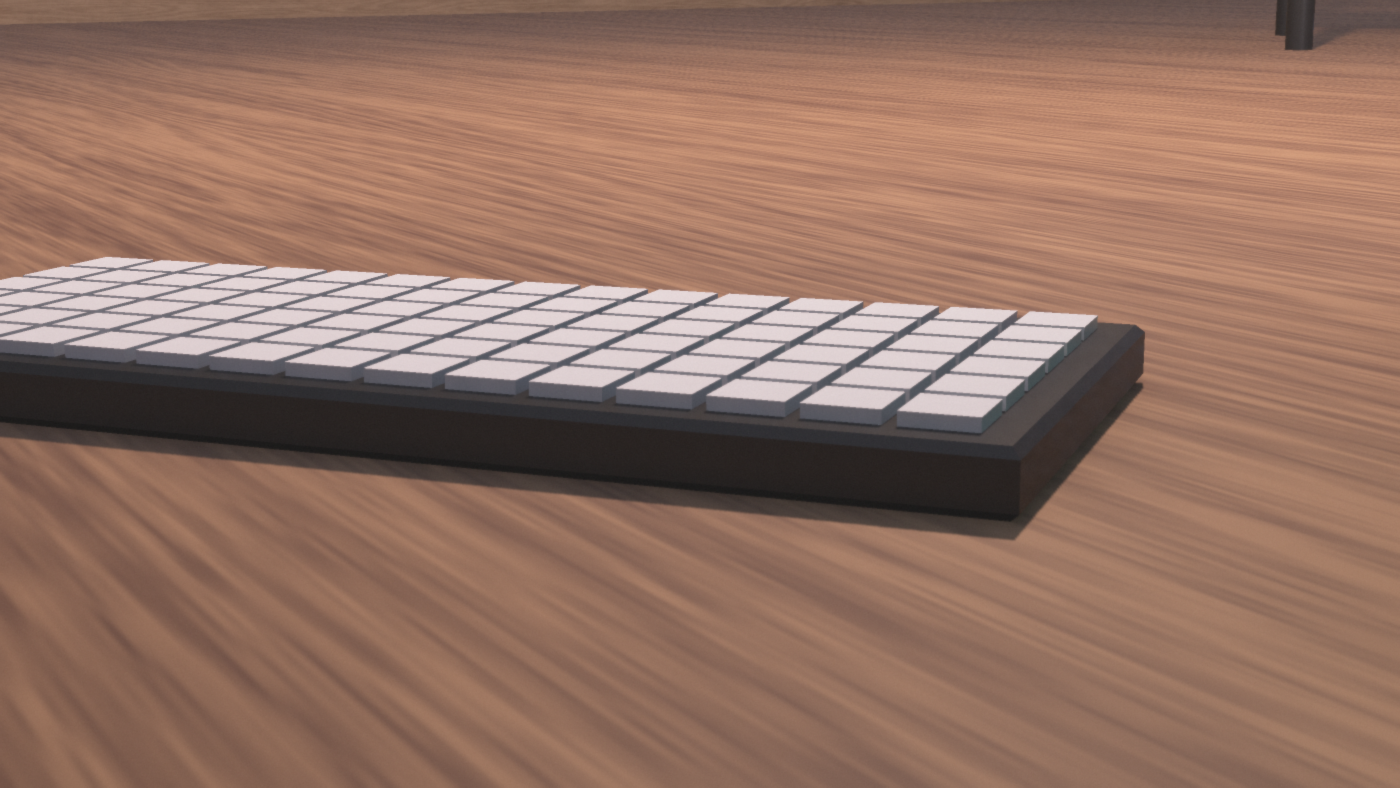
1. Check whether the distance from the camera to the keyboard at (571, 379) exceeds 17 centimeters.
yes
2. hey which is further back, the spot at (127, 297) or the spot at (536, 405)
Tell me briefly.
It's the spot at (127, 297).
3. Compute the depth of the spot at (270, 306) in camera coordinates. Tell me briefly.
48.1 centimeters from the camera.
